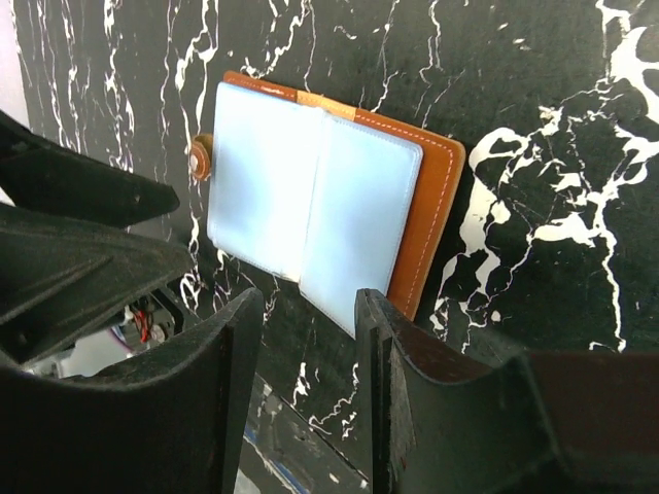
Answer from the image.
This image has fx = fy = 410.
Along the viewing direction, how far away is the point at (400, 317)? -> 4 inches
Give me the depth of the point at (49, 346). -> 7 inches
Give the 3D distance separating the point at (83, 330) and the point at (293, 378). -> 5 inches
Need the camera-distance difference: the point at (293, 378) minus the point at (43, 312). -> 4 inches
Of the point at (509, 301) and the point at (212, 102), which has the smaller depth? -> the point at (509, 301)
Distance from the point at (400, 317) to the point at (212, 102)? -> 8 inches
How far is the point at (43, 312) located from the point at (509, 301)? -> 8 inches
Can you tell if the point at (83, 330) is more than 3 inches away from the camera? -> yes
